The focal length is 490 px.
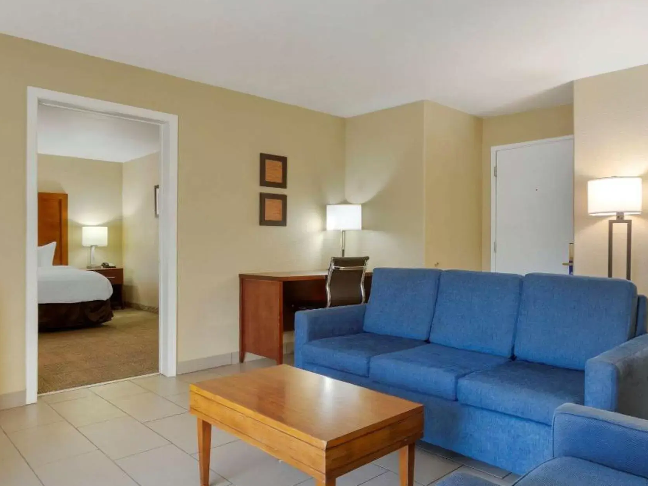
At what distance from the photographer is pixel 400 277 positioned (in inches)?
131

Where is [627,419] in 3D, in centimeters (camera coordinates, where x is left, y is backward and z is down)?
(-88, -135, 51)

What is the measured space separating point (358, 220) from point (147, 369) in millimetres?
2390

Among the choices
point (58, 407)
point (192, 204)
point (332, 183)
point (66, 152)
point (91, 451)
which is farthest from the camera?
point (66, 152)

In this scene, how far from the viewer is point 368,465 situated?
2.44m

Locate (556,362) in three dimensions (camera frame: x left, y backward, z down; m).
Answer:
(-1.18, -2.41, 0.61)

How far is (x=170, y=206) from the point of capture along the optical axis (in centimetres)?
410

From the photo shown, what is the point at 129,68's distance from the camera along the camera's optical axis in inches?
154

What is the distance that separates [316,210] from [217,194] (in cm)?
116

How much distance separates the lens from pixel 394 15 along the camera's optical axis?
2.88 m

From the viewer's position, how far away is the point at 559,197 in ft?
15.2

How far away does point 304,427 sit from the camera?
1.73 meters

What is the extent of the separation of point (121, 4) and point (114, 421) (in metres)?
2.45

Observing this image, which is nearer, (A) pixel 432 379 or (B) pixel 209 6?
(A) pixel 432 379

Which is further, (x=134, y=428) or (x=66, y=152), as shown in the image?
(x=66, y=152)

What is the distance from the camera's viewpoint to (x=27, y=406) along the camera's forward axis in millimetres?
3393

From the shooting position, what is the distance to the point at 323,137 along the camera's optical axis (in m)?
5.22

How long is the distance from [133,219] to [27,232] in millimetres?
5086

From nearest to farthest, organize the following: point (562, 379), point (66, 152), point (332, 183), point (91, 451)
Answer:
1. point (562, 379)
2. point (91, 451)
3. point (332, 183)
4. point (66, 152)

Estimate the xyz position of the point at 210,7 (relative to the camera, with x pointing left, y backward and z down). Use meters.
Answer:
(0.64, -2.86, -1.34)

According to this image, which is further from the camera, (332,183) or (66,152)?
(66,152)

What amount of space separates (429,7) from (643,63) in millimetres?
1933

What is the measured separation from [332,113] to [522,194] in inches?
85.4
